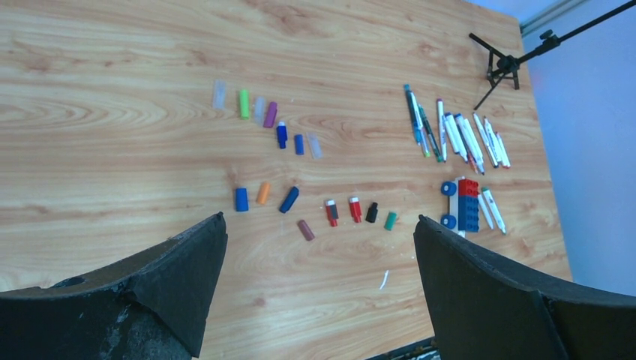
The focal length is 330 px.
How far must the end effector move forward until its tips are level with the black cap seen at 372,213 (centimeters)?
21.6
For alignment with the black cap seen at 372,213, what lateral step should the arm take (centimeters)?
8.0 right
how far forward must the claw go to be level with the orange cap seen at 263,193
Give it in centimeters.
19.6
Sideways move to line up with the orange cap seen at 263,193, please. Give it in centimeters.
8.5 left
